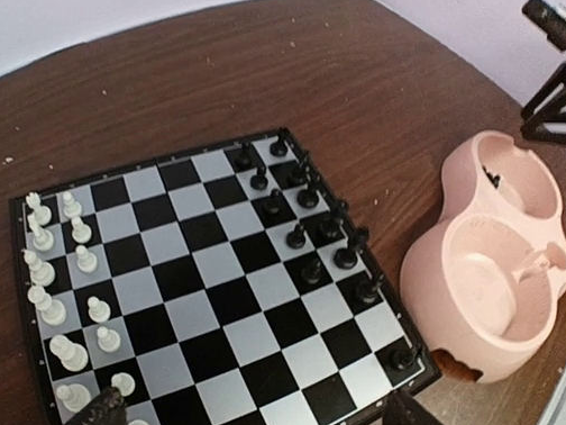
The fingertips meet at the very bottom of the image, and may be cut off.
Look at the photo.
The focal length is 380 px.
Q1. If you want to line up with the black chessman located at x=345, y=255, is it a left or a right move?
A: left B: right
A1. B

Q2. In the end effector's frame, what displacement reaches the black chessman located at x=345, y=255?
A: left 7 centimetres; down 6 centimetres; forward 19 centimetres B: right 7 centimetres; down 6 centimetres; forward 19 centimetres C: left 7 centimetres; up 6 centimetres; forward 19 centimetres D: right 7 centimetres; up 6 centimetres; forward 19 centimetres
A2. B

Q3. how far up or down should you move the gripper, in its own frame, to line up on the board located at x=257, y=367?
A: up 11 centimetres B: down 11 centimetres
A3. B

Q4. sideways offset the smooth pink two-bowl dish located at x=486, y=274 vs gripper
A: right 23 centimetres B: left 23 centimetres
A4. A

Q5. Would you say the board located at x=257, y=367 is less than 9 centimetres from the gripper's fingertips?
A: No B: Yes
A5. A

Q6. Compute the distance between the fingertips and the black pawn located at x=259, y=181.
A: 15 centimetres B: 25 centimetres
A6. B

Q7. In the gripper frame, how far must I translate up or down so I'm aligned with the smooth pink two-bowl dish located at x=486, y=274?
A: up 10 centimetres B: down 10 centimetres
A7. B

